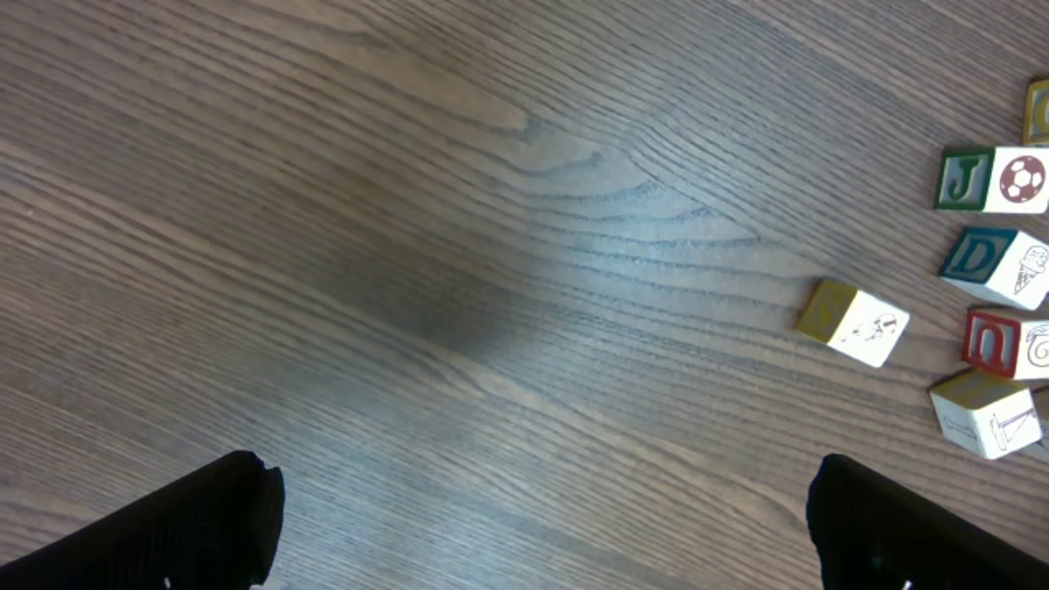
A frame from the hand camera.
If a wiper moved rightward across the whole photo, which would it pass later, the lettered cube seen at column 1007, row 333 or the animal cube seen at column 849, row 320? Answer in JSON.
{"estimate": "the lettered cube"}
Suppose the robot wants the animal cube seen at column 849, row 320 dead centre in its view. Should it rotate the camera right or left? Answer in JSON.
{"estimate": "right"}
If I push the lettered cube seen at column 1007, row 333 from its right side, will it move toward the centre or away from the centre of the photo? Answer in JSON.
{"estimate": "toward the centre"}
